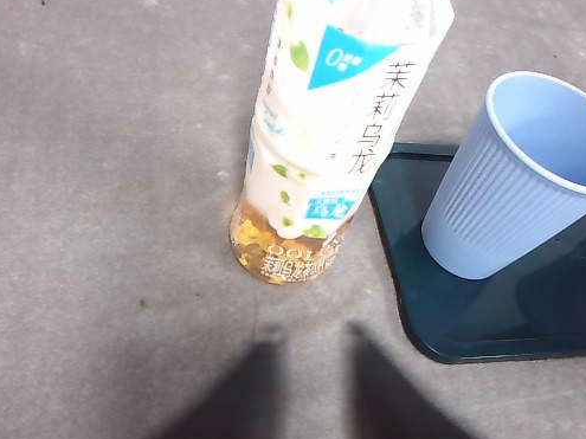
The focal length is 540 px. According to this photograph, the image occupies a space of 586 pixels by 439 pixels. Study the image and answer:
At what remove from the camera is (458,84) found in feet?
1.504

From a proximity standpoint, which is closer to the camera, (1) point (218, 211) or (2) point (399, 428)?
(2) point (399, 428)

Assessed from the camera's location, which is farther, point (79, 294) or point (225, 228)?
point (225, 228)

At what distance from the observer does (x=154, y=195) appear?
1.058ft

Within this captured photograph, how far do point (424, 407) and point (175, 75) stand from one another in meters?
0.345

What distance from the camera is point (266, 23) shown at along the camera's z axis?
44.3cm

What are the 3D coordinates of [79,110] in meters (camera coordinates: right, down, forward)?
(-0.135, -0.069, 0.347)

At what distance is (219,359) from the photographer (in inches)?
10.81

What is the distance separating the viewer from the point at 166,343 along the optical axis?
0.898 ft

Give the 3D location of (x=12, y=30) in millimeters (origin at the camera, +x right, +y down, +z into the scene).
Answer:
(-190, -129, 373)

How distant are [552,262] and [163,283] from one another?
25.4cm

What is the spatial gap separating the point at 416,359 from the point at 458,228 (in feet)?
0.254

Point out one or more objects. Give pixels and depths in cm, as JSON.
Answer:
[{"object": "oolong bottle", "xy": [336, 115], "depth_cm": 20.2}]

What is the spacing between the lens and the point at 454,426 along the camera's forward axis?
0.078 meters

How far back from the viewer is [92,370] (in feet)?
0.849

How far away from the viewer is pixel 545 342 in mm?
319

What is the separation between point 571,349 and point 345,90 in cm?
23.2

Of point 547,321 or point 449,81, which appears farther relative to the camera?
point 449,81
